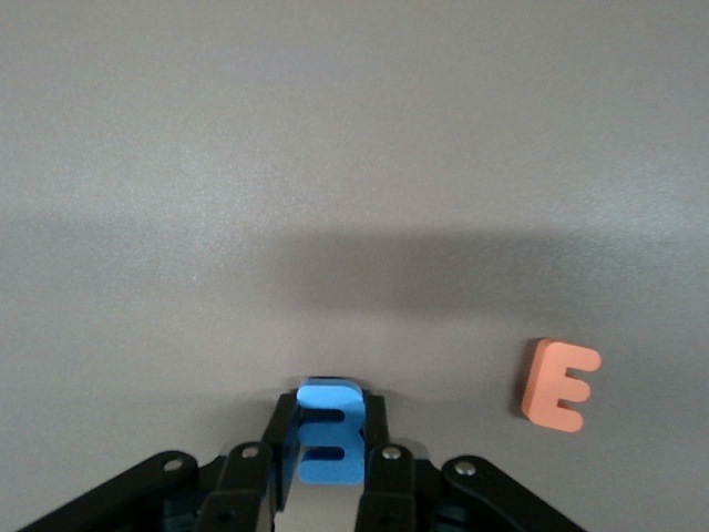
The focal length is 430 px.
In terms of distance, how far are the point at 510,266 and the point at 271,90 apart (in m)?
0.108

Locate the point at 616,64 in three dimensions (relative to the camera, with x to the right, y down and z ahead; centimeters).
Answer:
(9.4, -7.5, 15.4)

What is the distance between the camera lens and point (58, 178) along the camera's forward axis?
0.155m

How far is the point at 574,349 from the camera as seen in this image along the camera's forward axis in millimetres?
154

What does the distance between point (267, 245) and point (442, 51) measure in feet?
0.309

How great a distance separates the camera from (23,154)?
6.09 inches

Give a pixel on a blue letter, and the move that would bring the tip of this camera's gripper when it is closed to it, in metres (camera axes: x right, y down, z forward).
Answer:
(329,436), offset (0.000, -0.003, -0.010)

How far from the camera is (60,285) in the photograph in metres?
0.158

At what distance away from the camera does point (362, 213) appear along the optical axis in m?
0.157

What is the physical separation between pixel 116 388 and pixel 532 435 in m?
0.159

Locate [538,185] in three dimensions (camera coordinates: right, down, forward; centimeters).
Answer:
(6.7, -3.1, 15.7)

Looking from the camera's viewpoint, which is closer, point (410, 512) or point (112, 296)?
point (410, 512)

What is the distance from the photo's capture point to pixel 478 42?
15.3 cm

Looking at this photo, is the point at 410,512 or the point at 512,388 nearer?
the point at 410,512

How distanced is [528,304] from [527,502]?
79mm

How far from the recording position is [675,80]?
0.155 m

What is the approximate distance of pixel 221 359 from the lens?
16.1 centimetres
